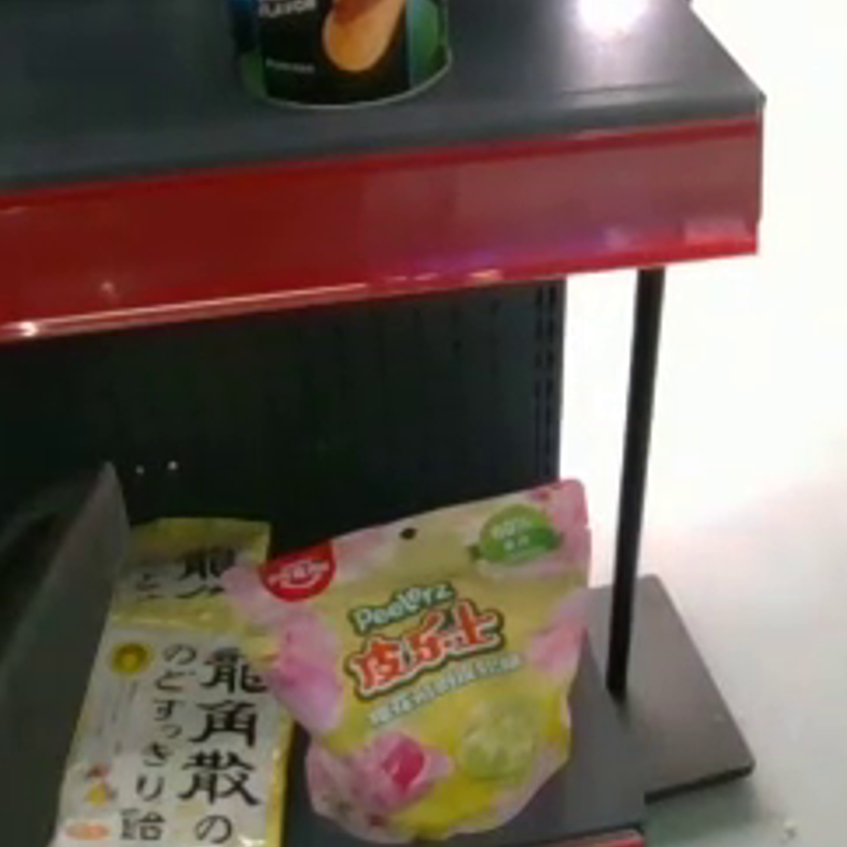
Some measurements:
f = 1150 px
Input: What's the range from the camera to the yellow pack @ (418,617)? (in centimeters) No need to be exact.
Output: The depth is 56 cm.
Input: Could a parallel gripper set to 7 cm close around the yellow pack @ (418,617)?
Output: Nope.
